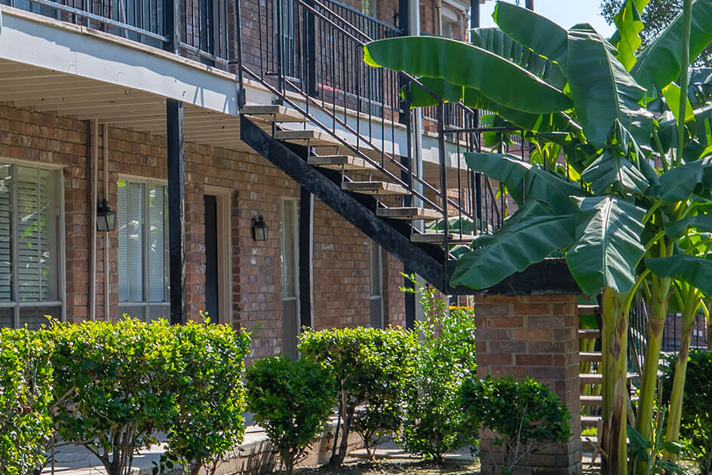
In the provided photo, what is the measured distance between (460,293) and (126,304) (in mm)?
3928

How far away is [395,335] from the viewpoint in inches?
447

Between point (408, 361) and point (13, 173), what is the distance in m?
3.98

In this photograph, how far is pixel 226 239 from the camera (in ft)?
53.1

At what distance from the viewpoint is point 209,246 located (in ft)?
53.3

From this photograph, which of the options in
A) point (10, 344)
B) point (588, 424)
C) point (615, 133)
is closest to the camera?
point (10, 344)

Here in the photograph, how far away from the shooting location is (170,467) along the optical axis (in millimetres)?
8856

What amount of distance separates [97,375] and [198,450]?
2.76 ft

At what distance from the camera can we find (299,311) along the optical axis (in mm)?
15725

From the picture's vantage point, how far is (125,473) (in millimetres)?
8812

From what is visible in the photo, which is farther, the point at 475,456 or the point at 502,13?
the point at 475,456

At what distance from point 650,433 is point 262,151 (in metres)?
4.40

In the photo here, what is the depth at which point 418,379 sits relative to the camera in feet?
37.0

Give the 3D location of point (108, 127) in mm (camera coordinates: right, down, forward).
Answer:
(-2431, -1081, 13502)

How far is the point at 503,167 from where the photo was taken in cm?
966

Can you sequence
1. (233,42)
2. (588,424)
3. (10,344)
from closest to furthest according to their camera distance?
(10,344) → (588,424) → (233,42)

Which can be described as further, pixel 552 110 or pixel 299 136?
pixel 299 136

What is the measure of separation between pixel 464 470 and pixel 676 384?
2005mm

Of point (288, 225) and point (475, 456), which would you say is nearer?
point (475, 456)

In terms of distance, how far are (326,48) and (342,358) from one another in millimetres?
5301

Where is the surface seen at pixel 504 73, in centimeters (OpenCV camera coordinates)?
(103, -114, 954)

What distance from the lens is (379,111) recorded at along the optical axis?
15964 mm

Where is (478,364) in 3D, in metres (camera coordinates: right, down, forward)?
(0.91, 0.94, 10.31)
